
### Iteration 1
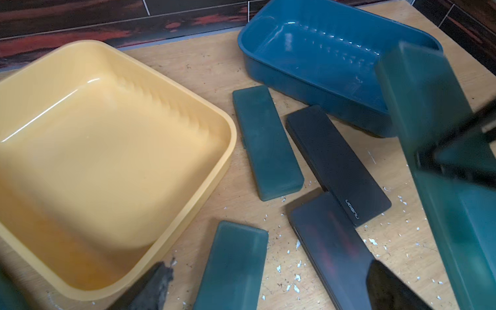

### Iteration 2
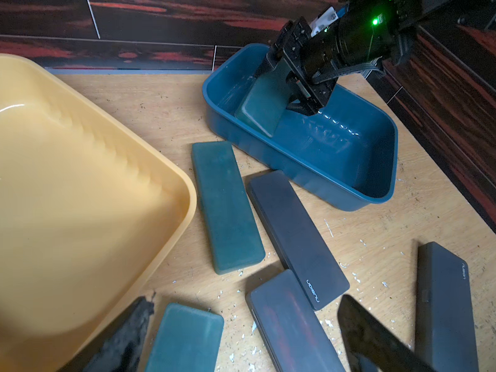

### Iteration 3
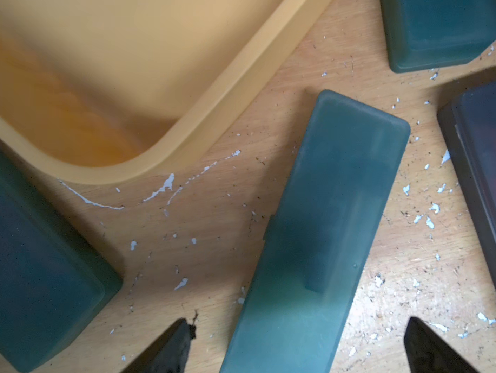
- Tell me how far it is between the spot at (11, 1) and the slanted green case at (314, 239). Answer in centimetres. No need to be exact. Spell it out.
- twenty-seven centimetres
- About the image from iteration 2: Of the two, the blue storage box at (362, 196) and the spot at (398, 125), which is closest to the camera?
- the blue storage box at (362, 196)
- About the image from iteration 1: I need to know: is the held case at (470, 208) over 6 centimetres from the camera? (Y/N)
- Y
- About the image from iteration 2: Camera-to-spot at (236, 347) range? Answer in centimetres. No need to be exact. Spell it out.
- twenty-four centimetres
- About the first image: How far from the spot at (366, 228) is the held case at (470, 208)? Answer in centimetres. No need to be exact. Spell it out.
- nineteen centimetres
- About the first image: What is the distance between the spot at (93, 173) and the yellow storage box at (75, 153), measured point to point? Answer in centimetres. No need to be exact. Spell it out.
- five centimetres
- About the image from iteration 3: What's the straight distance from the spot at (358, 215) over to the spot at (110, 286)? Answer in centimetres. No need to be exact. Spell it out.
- eighteen centimetres
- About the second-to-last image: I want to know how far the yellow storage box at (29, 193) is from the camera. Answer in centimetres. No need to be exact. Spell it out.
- twenty-five centimetres
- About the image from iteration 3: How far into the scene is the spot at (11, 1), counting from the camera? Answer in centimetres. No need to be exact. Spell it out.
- twenty-one centimetres
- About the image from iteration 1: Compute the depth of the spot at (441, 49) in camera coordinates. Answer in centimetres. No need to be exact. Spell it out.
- thirty-nine centimetres
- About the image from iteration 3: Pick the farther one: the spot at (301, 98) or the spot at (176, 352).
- the spot at (301, 98)
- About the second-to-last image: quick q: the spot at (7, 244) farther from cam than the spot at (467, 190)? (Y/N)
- N
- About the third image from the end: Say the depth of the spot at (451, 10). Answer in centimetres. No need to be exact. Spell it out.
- fifty-three centimetres
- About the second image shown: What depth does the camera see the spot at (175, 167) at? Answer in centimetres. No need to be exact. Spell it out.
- twenty-four centimetres
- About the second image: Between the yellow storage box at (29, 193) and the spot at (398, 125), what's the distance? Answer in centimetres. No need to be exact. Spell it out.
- seventy-seven centimetres
